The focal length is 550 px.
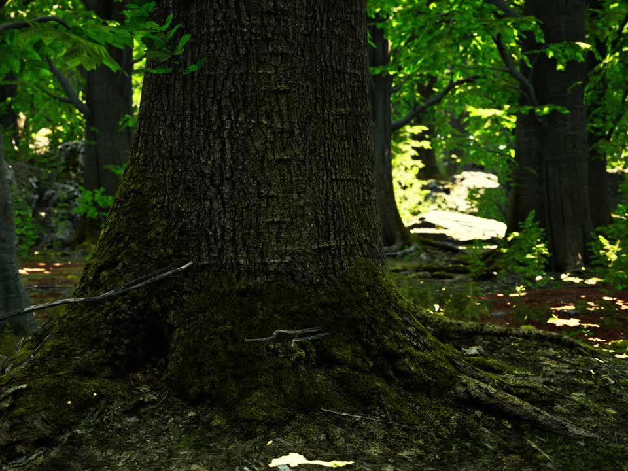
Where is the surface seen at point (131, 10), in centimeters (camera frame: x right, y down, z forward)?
(-101, -124, 298)

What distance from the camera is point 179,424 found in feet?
8.98

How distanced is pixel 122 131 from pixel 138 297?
464 inches

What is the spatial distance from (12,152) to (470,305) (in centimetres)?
1784

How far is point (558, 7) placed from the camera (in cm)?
1001

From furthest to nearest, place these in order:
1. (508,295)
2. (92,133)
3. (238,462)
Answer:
(92,133), (508,295), (238,462)

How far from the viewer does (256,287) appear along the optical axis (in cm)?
299

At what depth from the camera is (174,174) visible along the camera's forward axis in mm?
3135

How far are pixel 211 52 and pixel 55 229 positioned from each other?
16106mm

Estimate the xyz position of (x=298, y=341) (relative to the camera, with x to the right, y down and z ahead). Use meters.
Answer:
(-0.08, 0.57, 2.92)

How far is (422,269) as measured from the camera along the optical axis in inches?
470

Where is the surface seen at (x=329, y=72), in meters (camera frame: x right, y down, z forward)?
(0.09, -0.94, 3.18)

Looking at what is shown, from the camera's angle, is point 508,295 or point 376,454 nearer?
point 376,454

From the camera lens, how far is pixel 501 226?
18.8 m

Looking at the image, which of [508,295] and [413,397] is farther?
[508,295]

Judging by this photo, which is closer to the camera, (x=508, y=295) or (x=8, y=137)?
(x=508, y=295)

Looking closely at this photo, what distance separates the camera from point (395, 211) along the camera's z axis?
15.5 metres

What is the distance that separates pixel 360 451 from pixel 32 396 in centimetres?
167

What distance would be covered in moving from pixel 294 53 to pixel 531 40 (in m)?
8.94

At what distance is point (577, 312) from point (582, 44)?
4768mm

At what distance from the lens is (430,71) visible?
11.8 metres

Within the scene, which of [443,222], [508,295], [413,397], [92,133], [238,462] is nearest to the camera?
[238,462]

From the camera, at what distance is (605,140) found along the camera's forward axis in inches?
479
